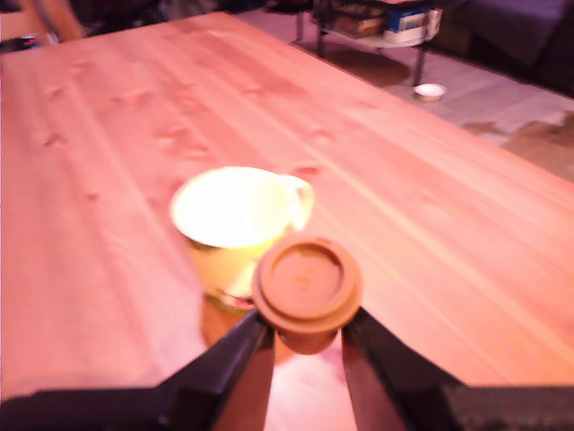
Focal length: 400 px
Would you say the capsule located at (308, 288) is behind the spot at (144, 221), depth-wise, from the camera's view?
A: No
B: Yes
A
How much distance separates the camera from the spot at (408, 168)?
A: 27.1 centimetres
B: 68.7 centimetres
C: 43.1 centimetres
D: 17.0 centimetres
C
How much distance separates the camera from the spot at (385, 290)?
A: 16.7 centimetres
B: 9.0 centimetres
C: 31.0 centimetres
C
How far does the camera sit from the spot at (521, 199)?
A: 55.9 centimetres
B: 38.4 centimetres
B
